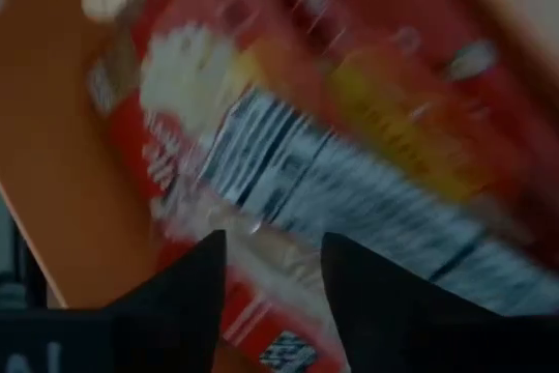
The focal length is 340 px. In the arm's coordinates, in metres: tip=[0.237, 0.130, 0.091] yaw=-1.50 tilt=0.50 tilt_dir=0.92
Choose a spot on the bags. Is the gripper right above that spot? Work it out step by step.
Bags: at (330, 155)
Where the gripper would land: (298, 236)
Error right in the picture ≈ 0.013 m
Error up in the picture ≈ 0.031 m
Picture right, in the arm's axes = (cos(yaw), sin(yaw)) = (cos(-1.50), sin(-1.50)) = (0.071, -0.997)
Picture up, in the arm's axes = (-sin(yaw), cos(yaw)) = (0.997, 0.071)
Move = error right · picture right + error up · picture up = 0.013 · (0.071, -0.997) + 0.031 · (0.997, 0.071) = (0.032, -0.011) m
Goal = tip + move = (0.237, 0.130) + (0.032, -0.011) = (0.269, 0.119) m
Distance to move = √(0.032² + (-0.011)²) = 0.034 m
Lined up (within 0.02 m)? 0.034 ≥ 0.02, so no
